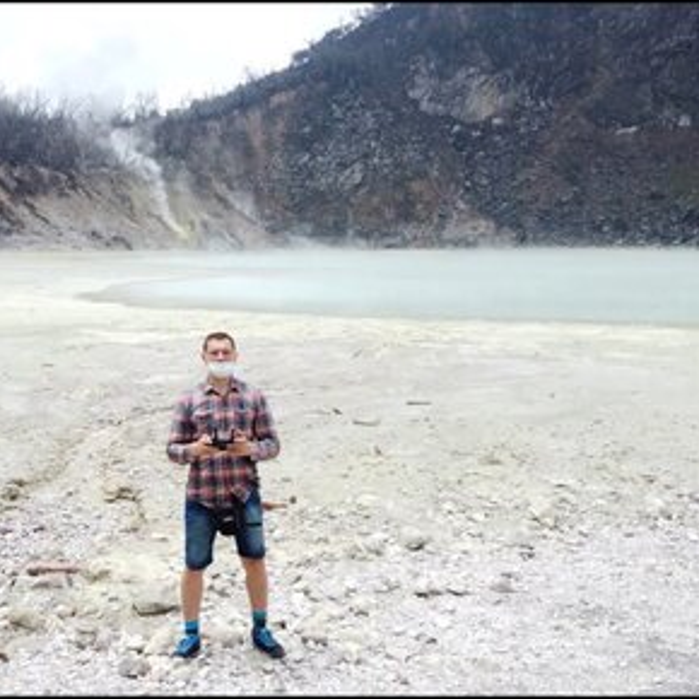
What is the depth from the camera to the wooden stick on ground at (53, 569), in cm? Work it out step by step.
Opposite edges: (25, 571), (80, 568)
True span parallel to the image plane ≈ 32.5 cm
Span in the image = √((80 − 25)² + (571 − 568)²) = 55 px
Focal length ≈ 1080 px
Depth = focal length × true span ÷ span in the image = 1080 × 32.5 ÷ 55 = 638.2 cm
